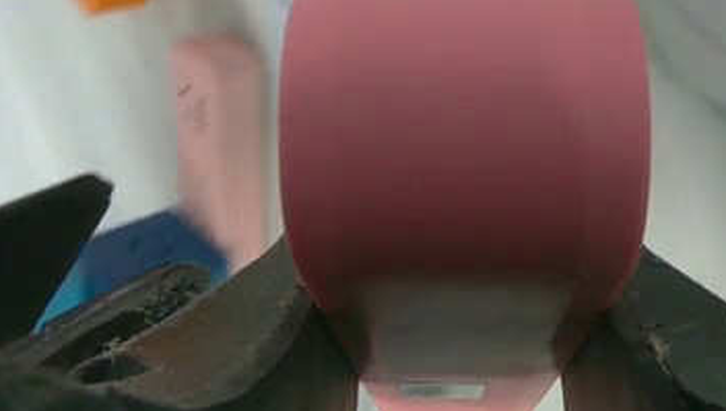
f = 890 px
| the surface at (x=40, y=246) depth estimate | 33.3 cm |
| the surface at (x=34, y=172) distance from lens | 74.8 cm |
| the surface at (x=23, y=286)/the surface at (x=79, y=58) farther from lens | the surface at (x=79, y=58) |
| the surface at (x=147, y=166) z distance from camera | 56.7 cm |
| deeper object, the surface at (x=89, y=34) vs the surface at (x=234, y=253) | the surface at (x=89, y=34) |
